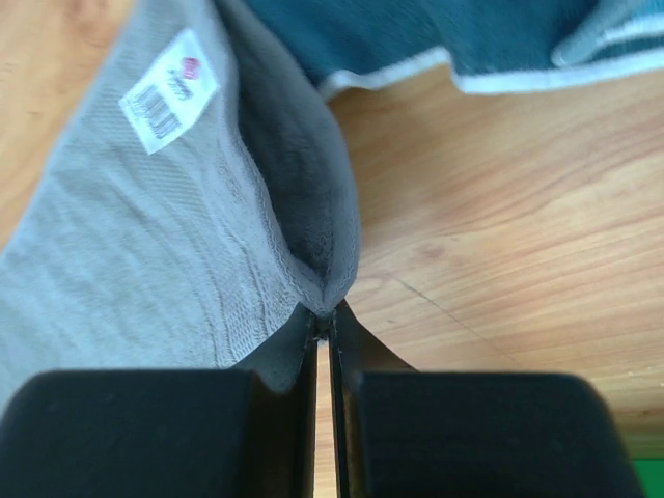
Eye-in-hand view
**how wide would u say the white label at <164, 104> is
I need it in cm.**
approx. 3.4 centimeters

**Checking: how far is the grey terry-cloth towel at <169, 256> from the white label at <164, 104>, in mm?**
approx. 89 millimeters

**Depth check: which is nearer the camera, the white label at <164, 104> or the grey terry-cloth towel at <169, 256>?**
the white label

